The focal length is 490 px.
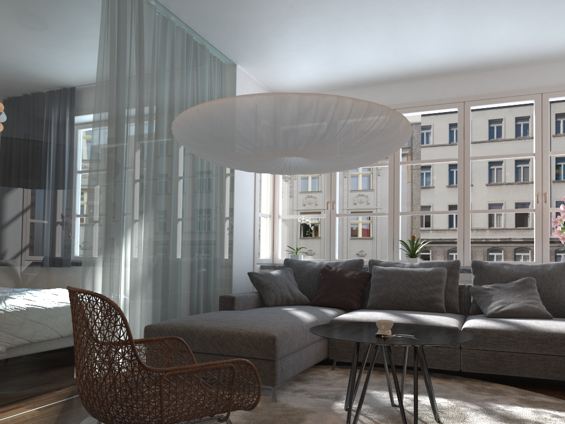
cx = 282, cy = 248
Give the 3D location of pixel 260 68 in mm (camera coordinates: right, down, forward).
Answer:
(-225, -1814, 4921)

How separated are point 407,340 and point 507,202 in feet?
189

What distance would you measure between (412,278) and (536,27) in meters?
2.29

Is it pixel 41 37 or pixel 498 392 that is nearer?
pixel 41 37

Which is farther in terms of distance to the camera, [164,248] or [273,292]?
[273,292]

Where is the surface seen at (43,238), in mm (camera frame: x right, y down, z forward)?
(-1342, -56, 2737)

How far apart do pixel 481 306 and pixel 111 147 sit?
3025 millimetres

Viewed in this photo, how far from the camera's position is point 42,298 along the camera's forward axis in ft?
8.96

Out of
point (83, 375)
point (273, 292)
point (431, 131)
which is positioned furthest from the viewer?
point (431, 131)

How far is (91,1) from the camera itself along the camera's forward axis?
3070mm

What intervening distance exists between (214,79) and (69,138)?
1.90 metres

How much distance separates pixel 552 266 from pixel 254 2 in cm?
317

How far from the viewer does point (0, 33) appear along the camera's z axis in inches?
98.3

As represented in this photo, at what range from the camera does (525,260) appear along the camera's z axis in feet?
173

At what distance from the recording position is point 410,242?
495cm

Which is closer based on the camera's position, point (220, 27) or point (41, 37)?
point (41, 37)

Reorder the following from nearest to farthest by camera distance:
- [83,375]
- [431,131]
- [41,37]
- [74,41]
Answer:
[83,375] → [41,37] → [74,41] → [431,131]

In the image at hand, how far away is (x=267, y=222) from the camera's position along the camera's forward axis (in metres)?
23.2

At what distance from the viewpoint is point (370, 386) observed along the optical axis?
3.26 metres

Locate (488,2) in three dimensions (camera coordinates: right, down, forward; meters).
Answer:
(1.53, -1.83, 3.63)

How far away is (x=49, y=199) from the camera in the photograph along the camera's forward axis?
9.11 ft

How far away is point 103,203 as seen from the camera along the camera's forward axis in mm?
3164

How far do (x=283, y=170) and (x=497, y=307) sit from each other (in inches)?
77.2
